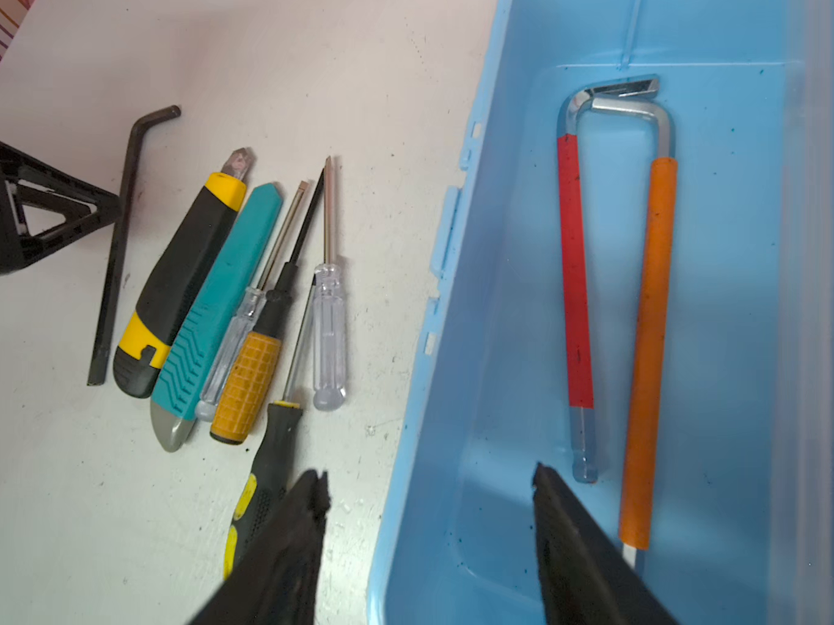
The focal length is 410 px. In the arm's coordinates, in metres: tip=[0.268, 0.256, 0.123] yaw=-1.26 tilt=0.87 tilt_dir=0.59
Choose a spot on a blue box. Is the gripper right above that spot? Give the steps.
Blue box: at (491, 336)
Going straight down, the gripper lands at: (489, 454)
Error right in the picture: about 0.005 m
Error up in the picture: about 0.051 m
Picture right, in the arm's axes = (cos(yaw), sin(yaw)) = (cos(-1.26), sin(-1.26)) = (0.306, -0.952)
Picture up, in the arm's axes = (-sin(yaw), cos(yaw)) = (0.952, 0.306)
Move = error right * picture right + error up * picture up = 0.005 * (0.306, -0.952) + 0.051 * (0.952, 0.306) = (0.050, 0.011) m
New position = tip + move = (0.268, 0.256) + (0.050, 0.011) = (0.318, 0.267) m
Distance to move = sqrt(0.050^2 + 0.011^2) = 0.051 m
Lined up (within 0.02 m)? 0.051 >= 0.02, so no
